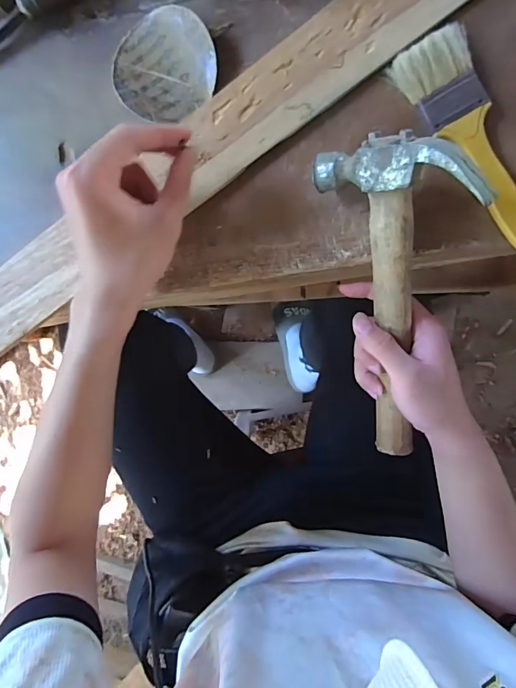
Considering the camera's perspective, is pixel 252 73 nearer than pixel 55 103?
Yes

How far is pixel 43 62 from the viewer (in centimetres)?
37.1

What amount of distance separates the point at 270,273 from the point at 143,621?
43.5 cm

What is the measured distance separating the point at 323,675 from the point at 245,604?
0.098 metres

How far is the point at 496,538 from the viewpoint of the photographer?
36.9cm

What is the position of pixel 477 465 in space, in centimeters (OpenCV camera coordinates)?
(18.7, 10.4, 35.1)

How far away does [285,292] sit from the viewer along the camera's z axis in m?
0.443

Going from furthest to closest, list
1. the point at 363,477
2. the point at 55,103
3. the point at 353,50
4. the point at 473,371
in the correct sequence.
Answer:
the point at 473,371, the point at 363,477, the point at 55,103, the point at 353,50

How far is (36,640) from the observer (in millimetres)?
289

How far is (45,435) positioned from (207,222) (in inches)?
8.85

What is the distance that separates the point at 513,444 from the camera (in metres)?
1.001

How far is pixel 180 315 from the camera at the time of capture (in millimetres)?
1131

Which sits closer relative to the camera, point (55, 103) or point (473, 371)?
point (55, 103)

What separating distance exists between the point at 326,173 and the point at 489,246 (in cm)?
14.1

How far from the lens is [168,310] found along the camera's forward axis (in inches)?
43.08

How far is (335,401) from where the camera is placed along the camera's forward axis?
59.3 cm

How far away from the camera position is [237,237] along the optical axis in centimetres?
34.9

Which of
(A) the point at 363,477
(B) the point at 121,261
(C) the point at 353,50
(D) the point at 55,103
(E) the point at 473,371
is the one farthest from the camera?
(E) the point at 473,371

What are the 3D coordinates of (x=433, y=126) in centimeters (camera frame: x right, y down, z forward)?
(13.2, -16.4, 30.9)

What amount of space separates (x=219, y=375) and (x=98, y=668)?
0.808 m

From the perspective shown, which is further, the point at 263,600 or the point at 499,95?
the point at 263,600

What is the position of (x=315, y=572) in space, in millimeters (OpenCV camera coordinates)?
(59, 236, 423)

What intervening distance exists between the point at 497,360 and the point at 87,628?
1016 millimetres
